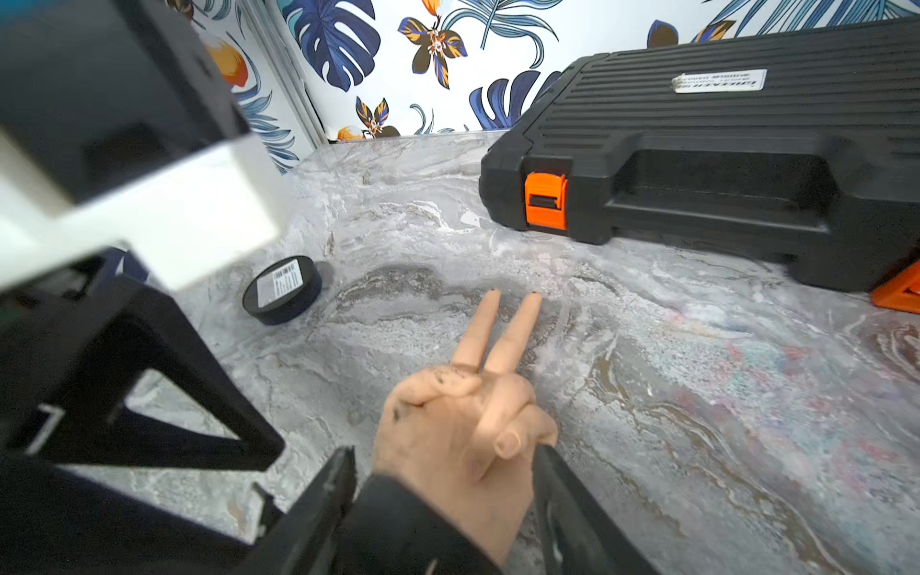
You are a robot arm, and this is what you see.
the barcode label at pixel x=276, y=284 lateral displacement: left by 18.8 centimeters
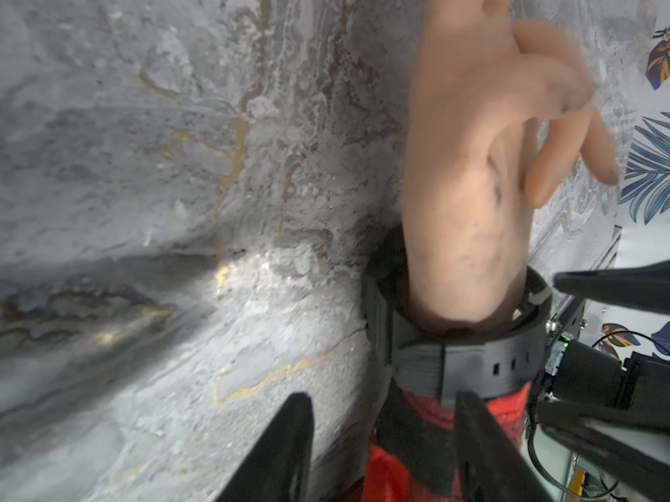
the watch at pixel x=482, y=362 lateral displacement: right by 3.4 centimeters
